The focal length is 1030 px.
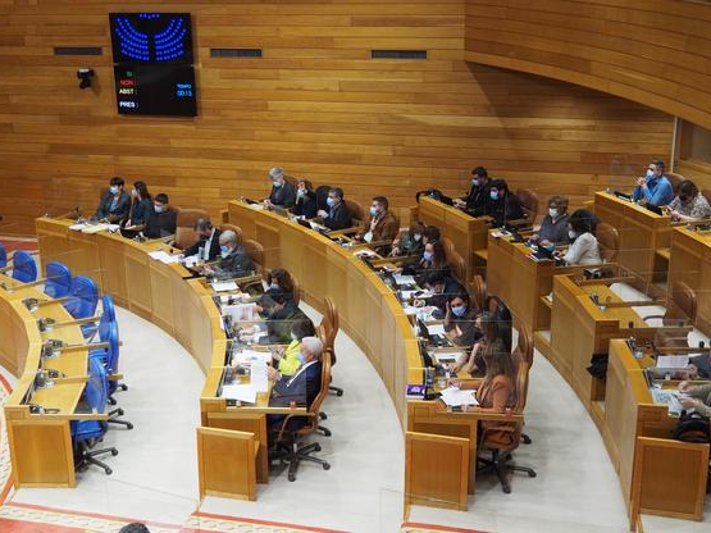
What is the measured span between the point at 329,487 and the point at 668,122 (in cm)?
757

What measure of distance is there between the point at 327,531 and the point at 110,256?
6.05 metres

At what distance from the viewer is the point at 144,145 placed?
15.0 metres

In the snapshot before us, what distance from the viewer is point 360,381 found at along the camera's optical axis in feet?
32.2

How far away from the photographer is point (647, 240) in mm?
11326

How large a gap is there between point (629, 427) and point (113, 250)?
6.97 metres

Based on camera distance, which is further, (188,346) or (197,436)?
(188,346)

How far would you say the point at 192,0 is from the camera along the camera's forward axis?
14165 millimetres

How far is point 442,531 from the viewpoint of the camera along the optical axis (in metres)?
7.25

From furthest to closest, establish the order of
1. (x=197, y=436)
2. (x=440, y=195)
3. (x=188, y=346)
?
(x=440, y=195), (x=188, y=346), (x=197, y=436)

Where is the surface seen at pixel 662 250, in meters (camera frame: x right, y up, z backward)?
(3.35, 0.17, -11.24)

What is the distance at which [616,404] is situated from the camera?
8.00m

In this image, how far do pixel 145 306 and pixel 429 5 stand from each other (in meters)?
5.41

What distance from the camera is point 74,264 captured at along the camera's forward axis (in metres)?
12.8

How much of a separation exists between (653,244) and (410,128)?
4.11m

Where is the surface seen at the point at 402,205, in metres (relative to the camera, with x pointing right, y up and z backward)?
(0.66, 0.85, -14.37)

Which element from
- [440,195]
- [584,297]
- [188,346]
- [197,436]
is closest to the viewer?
[197,436]

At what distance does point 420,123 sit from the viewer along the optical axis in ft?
45.9

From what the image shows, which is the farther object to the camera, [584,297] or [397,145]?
[397,145]

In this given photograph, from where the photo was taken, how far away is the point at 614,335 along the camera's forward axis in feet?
28.1

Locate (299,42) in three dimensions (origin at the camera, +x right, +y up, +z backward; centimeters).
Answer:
(-77, 306, -1402)

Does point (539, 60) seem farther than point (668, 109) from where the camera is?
Yes

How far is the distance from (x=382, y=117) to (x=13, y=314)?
6.03 metres
